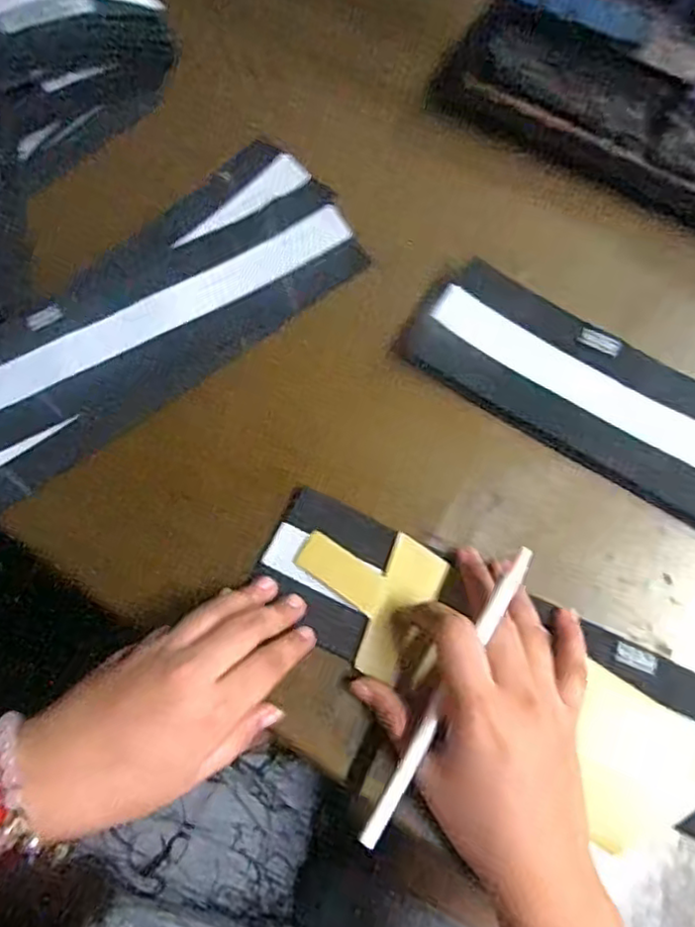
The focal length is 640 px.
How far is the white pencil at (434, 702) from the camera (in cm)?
31.5
